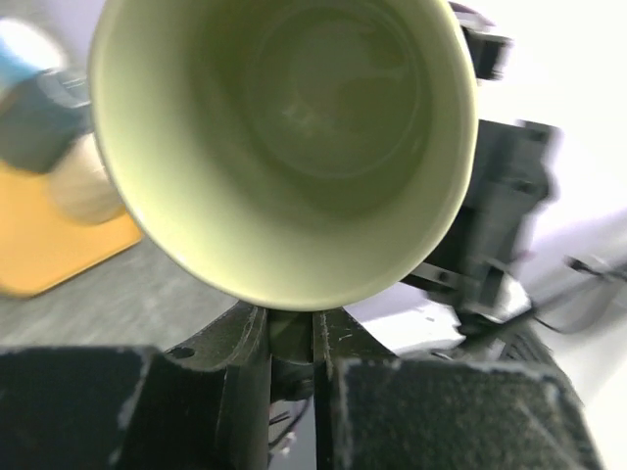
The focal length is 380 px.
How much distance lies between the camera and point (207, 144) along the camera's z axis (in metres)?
0.121

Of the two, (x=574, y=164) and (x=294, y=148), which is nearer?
(x=294, y=148)

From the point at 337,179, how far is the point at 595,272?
0.723 metres

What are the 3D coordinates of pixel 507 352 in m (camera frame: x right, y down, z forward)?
(0.351, 0.207, 0.682)

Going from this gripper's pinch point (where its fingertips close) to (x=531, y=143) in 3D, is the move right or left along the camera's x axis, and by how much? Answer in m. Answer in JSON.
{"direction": "right", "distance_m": 0.118}

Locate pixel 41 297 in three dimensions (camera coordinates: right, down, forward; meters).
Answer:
(-0.284, 0.063, 0.398)

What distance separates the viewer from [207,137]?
122 millimetres

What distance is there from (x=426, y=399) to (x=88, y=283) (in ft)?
1.653

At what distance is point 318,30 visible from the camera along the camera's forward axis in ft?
0.423

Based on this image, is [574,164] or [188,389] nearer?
[188,389]

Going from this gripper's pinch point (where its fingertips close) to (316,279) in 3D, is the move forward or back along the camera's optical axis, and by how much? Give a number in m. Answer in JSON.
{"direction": "back", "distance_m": 0.051}

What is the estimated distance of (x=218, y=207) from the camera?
0.114 meters

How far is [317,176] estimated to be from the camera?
146 millimetres

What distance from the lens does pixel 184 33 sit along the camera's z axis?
0.100 m

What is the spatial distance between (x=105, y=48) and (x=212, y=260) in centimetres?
5.2

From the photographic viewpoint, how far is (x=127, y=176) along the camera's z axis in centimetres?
8.9

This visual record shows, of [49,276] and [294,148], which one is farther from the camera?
[49,276]

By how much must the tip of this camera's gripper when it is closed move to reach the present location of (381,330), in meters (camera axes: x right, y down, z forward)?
(0.101, 0.110, 0.376)

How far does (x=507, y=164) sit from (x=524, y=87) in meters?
0.578

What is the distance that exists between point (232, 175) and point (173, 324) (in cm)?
45.4

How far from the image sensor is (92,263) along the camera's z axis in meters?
0.462

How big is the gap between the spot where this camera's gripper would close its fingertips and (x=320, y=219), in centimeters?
3.3

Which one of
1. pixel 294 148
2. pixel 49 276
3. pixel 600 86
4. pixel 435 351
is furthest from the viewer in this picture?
pixel 600 86

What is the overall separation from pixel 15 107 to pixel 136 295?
0.822ft

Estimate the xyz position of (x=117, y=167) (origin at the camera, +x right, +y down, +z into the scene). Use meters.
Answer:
(-0.044, -0.016, 0.087)

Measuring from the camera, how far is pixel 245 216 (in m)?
0.119

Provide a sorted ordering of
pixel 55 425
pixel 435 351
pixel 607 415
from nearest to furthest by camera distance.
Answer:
1. pixel 55 425
2. pixel 435 351
3. pixel 607 415
